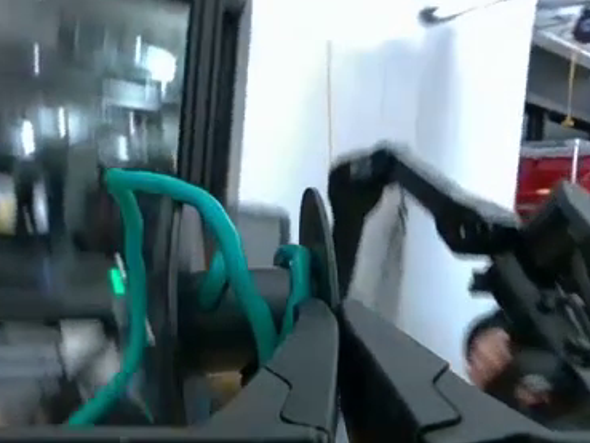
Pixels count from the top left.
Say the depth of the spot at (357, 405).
The scene depth at the spot at (357, 405) is 0.08 meters.
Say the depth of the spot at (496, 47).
The scene depth at the spot at (496, 47) is 2.84 meters.
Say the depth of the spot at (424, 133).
The scene depth at the spot at (424, 133) is 2.83 meters.
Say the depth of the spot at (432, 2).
The scene depth at the spot at (432, 2) is 2.77 meters.
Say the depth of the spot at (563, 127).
The scene depth at the spot at (563, 127) is 4.24 meters.
